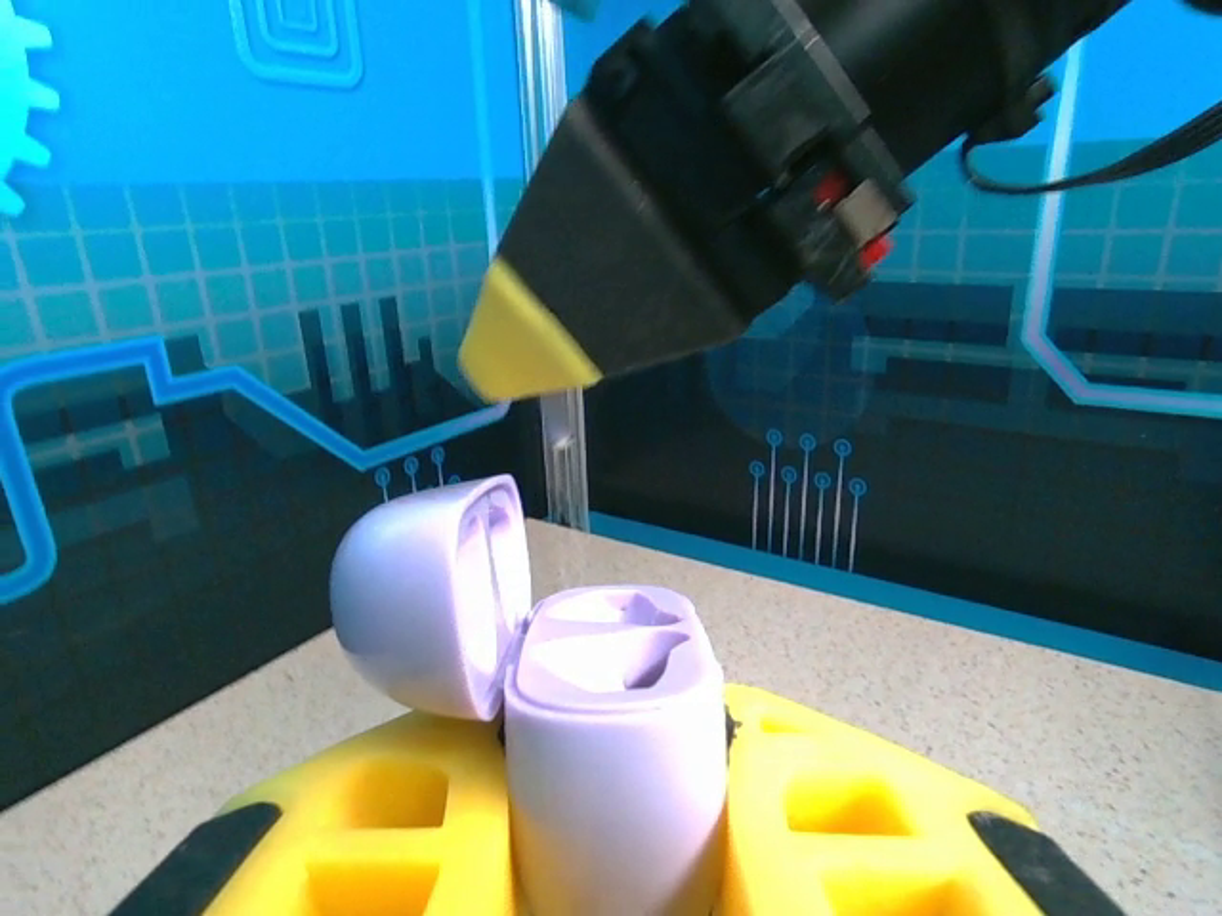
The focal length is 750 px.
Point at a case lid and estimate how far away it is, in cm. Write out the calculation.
Position in the image: (430, 573)
Opposite edges: (430, 491), (430, 712)
Apparent span = 712 - 491 = 221 px
Physical span: about 2.0 cm
Depth = focal length * physical span / apparent span = 750 * 2.0 / 221 = 6.8 cm
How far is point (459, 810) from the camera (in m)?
0.064
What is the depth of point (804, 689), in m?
0.589
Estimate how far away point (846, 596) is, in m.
0.742
